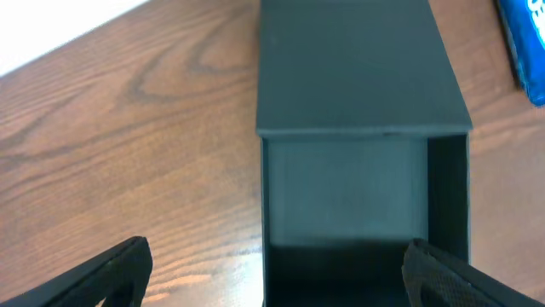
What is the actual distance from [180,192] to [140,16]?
0.232 meters

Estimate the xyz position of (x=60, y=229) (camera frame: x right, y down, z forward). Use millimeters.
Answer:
(-283, 101, 363)

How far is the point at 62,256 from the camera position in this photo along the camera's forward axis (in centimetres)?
36.3

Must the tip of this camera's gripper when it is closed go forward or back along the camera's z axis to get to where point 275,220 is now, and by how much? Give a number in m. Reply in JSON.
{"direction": "forward", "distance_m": 0.246}

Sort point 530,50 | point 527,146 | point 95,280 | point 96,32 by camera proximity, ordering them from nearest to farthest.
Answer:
point 95,280 < point 530,50 < point 527,146 < point 96,32

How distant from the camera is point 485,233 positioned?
0.329 m

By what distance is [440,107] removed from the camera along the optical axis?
10.16 inches

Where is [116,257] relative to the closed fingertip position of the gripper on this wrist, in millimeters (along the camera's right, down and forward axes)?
(-43, -5, -19)

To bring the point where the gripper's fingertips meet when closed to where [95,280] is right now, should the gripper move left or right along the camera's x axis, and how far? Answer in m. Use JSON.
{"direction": "left", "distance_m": 0.043}

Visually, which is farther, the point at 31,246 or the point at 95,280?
the point at 31,246

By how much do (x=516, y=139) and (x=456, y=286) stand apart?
1.170ft

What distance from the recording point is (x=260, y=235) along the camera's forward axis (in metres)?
0.345

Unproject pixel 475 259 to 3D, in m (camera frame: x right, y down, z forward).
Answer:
(0.242, 0.128, 0.330)

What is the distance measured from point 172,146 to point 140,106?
67 millimetres

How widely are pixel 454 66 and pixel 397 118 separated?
13.7 centimetres

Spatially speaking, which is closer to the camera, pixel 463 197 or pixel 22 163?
pixel 463 197

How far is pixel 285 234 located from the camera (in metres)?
0.342

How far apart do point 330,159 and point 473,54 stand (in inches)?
8.34

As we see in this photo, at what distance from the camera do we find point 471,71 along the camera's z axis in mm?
327

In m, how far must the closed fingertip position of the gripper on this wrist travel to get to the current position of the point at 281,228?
0.254

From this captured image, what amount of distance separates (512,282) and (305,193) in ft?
0.880

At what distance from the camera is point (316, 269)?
34.1 cm

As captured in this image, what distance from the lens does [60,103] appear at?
361 millimetres

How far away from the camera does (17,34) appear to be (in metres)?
0.349

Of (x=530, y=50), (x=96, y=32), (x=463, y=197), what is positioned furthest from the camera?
(x=96, y=32)

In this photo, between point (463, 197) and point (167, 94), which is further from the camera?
point (167, 94)

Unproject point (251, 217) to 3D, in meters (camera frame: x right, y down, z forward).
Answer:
(-0.029, 0.079, 0.345)
